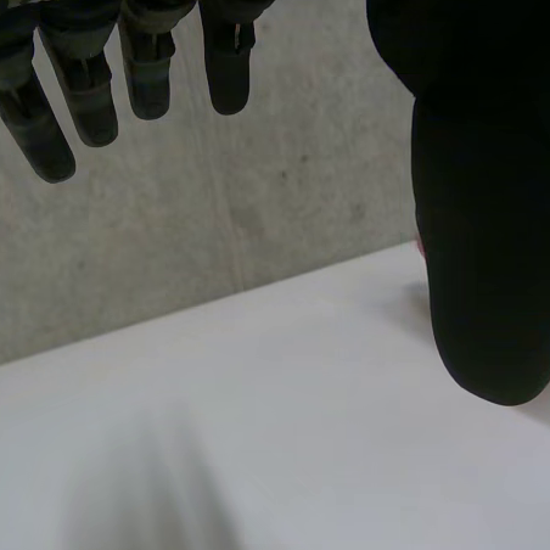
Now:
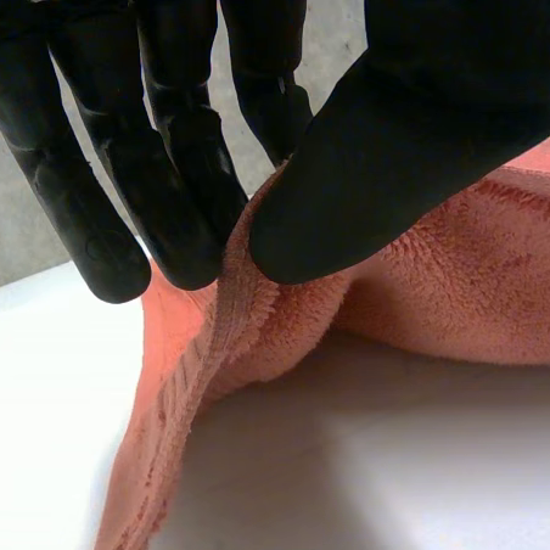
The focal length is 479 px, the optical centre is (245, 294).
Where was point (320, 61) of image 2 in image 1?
[259, 187]
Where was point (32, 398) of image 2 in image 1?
out of view
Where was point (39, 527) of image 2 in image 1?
out of view
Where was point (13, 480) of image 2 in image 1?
out of view
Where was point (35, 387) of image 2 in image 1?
out of view
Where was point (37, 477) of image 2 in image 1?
out of view
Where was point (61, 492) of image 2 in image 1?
out of view
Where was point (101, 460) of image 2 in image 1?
out of view
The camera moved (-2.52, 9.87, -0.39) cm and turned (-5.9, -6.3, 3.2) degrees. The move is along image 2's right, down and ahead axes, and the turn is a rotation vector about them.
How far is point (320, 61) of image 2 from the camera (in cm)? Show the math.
Match in image 1: (259, 187)
Lens distortion: small
With the camera's turn undone = (259, 187) rotated by (5.9, 6.3, -3.2) degrees = (306, 130)
Disparity in y = 130 - 61 = 69 px
Pixels from centre = 130 - 294 = -164 px
Depth = (focal length * move down - pixels from centre * move ahead) / disparity = (479 * 9.87 - (-164) * (-0.39)) / 69 = (4727.73 - 63.96) / 69 = 4663.77 / 69 = 67.6 cm
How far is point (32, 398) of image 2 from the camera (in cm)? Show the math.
Match in image 1: out of view, so can't triangulate
Estimated depth ≈ 33.4 cm
